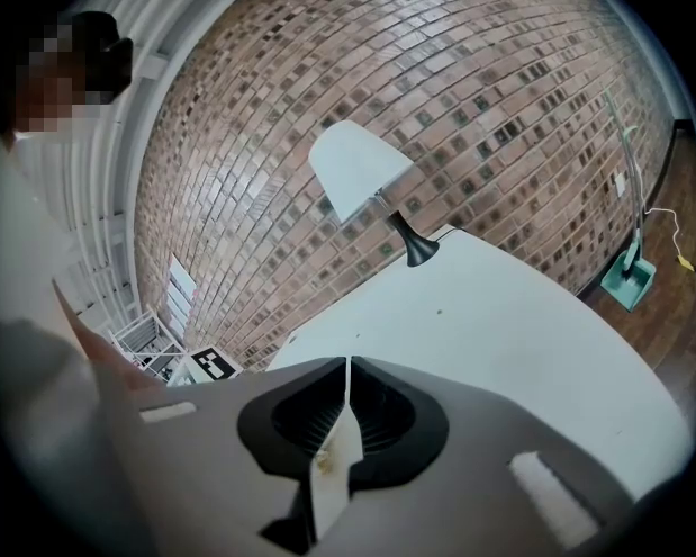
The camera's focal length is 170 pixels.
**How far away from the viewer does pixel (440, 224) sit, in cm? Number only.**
47.5

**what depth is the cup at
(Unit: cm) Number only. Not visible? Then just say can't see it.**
can't see it

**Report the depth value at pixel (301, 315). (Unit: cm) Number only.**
75.8

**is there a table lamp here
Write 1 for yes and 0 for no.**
1

